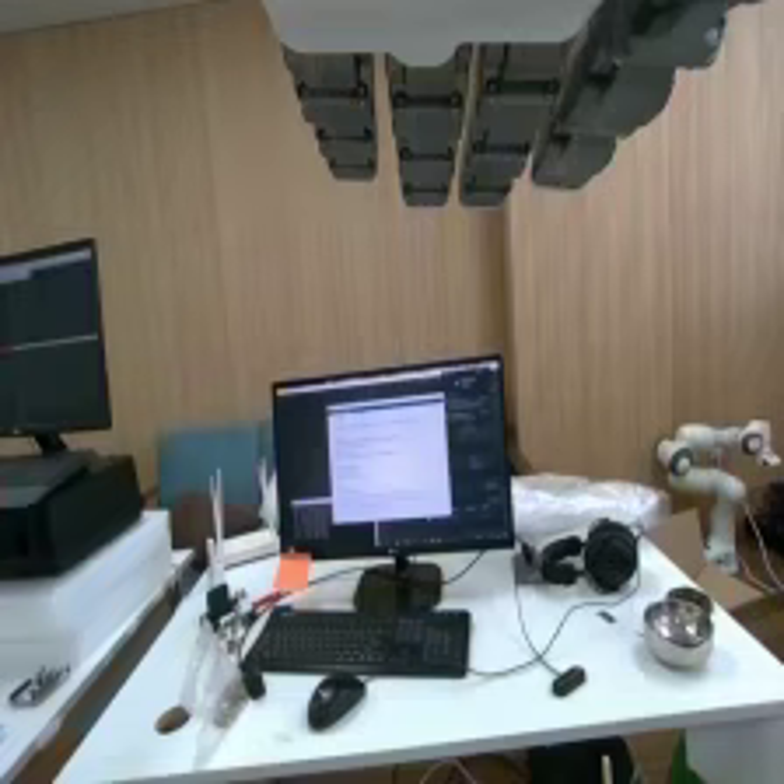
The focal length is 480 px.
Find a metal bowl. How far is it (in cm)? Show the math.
Location: (677, 628)
Endpoints: (645, 633), (708, 633)
Apparent size = 708 - 645 = 63 px
Physical size ≈ 10.3 cm
Distance from the camera = focal length × physical size / apparent size = 480 × 10.3 / 63 = 78.5 cm
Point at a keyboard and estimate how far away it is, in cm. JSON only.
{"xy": [358, 645], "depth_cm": 94.9}
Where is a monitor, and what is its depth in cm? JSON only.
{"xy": [390, 460], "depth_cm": 110.6}
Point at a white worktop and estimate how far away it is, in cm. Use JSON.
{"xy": [509, 708], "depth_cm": 78.4}
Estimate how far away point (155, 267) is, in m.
2.83
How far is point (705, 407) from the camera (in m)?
2.78
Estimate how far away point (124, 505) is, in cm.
122.6
